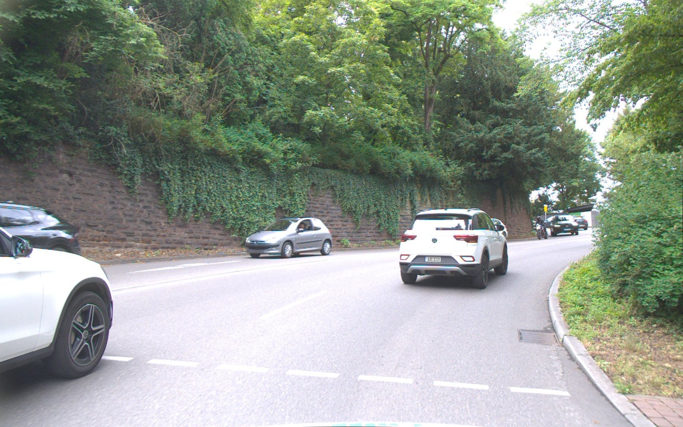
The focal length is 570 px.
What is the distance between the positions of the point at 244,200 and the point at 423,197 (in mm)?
13690

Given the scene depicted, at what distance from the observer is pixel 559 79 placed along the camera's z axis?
26609mm

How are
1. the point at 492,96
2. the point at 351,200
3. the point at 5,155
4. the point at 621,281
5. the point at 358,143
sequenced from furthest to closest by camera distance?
1. the point at 492,96
2. the point at 358,143
3. the point at 351,200
4. the point at 5,155
5. the point at 621,281

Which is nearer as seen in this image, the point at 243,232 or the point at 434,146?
the point at 243,232

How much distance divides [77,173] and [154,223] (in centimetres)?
336

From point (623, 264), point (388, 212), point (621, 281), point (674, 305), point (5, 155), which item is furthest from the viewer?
point (388, 212)

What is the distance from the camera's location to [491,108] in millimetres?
38652

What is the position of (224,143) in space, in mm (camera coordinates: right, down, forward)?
(-4867, -2522, 22855)

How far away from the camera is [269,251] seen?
2014 cm

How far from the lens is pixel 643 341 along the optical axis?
655 cm

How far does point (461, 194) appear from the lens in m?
37.6

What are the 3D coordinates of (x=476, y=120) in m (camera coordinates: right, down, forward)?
(8.95, -5.92, 39.85)

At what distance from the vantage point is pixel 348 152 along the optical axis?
30.6 m

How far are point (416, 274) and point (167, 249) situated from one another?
40.1 ft

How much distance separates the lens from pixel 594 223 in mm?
10749

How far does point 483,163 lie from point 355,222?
12331 mm

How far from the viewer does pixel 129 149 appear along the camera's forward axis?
64.2 feet

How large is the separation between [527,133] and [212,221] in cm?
2287

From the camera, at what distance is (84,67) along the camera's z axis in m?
18.3

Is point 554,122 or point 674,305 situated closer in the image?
point 674,305

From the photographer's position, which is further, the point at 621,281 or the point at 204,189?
the point at 204,189

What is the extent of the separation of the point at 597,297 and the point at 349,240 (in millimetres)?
20157

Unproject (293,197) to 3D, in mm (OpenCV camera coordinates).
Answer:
(-2456, -554, 26305)
